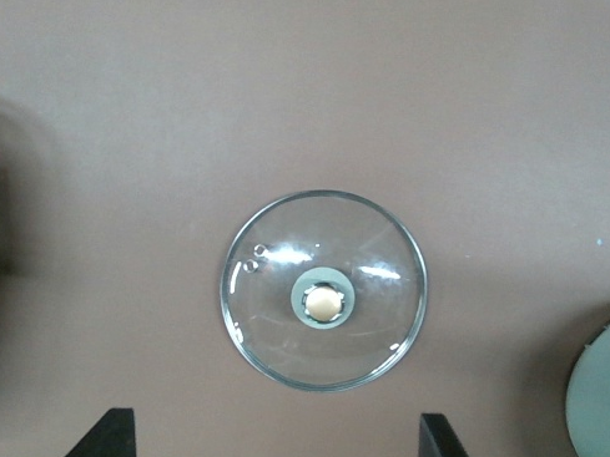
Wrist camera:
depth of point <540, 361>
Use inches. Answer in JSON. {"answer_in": 22.5}
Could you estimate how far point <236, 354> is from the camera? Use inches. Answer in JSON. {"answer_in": 22.5}
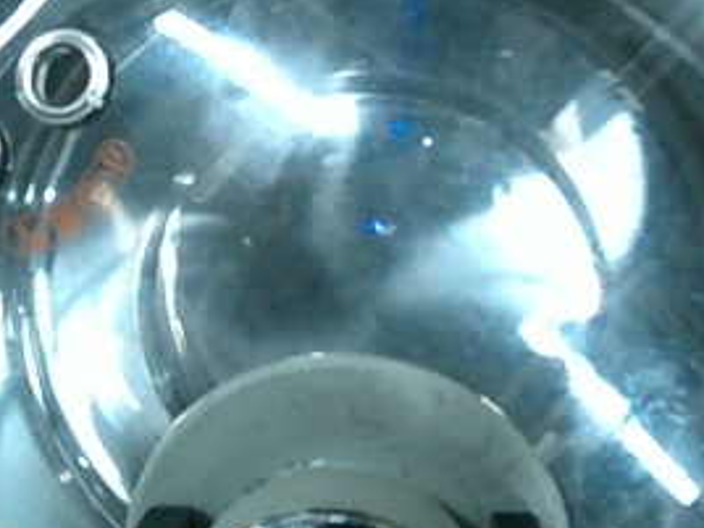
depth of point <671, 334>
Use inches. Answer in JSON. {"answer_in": 8.3}
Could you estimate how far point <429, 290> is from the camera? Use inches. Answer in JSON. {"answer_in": 8.6}
